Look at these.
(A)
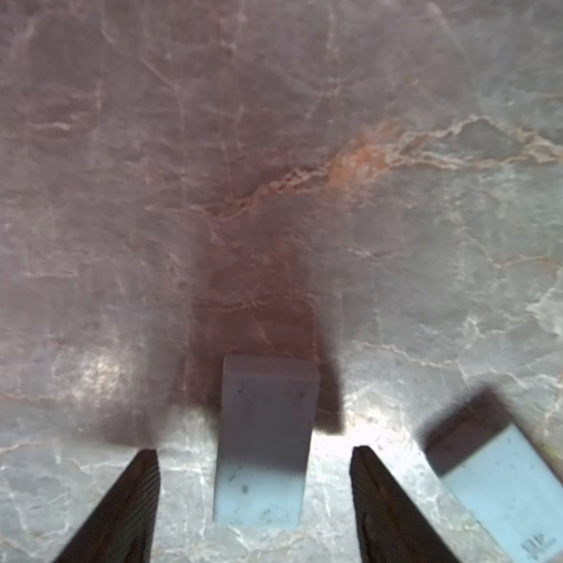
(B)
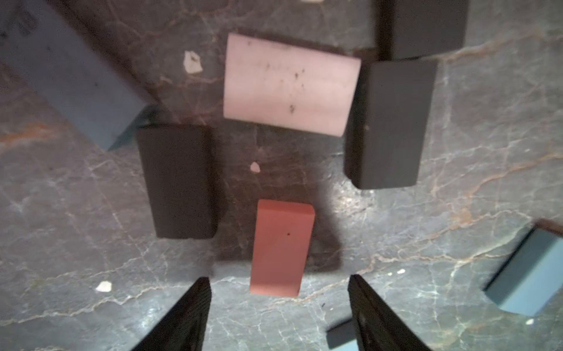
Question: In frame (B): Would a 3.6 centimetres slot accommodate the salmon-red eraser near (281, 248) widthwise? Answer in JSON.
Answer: {"estimate": true}

